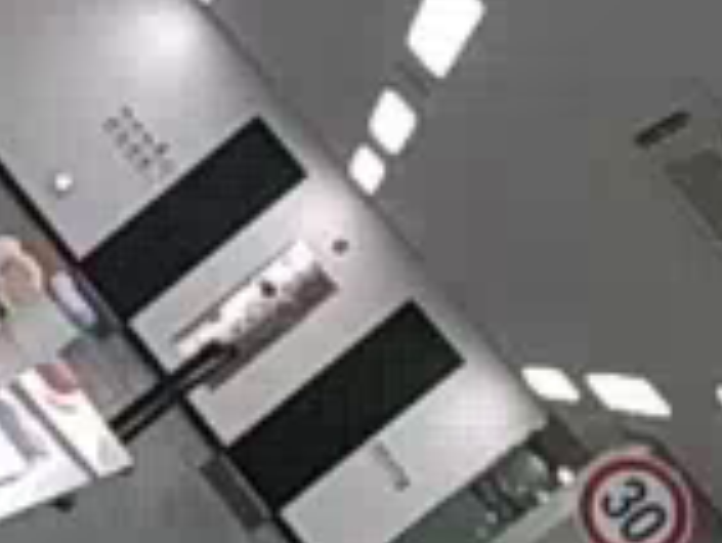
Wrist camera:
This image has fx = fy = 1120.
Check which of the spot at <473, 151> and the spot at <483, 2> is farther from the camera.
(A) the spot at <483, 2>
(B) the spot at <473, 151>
B
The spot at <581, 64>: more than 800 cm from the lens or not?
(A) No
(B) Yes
A
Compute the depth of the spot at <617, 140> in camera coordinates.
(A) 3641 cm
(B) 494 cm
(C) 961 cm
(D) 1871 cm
B
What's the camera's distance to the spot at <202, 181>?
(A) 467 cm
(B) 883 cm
B
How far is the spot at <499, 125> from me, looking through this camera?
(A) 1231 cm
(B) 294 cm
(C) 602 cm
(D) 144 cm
C
